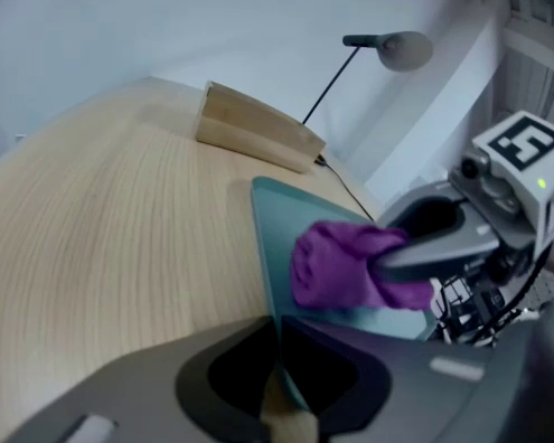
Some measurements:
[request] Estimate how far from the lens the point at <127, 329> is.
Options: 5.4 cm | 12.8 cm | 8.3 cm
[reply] 5.4 cm
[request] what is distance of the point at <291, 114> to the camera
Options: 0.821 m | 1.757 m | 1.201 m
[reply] 0.821 m
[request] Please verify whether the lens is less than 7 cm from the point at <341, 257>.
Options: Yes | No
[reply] No
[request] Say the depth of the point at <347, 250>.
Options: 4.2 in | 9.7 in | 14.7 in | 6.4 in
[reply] 4.2 in
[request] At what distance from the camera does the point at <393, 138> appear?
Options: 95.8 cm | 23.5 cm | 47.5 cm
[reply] 95.8 cm
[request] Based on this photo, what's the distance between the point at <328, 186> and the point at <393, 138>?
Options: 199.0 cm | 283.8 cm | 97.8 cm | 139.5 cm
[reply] 97.8 cm
